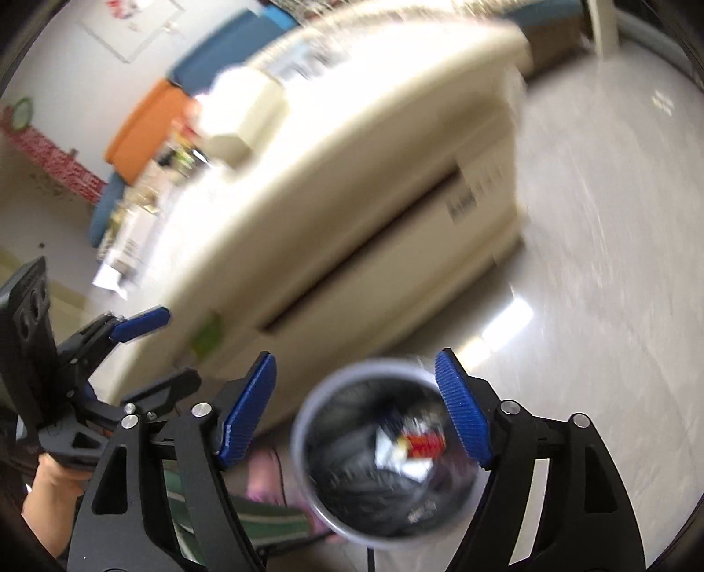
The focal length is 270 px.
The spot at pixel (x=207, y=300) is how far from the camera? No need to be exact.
9 in
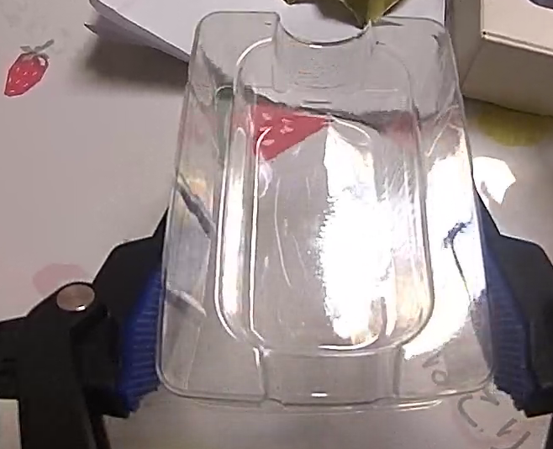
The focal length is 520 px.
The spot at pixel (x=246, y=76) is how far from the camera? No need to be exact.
4 in
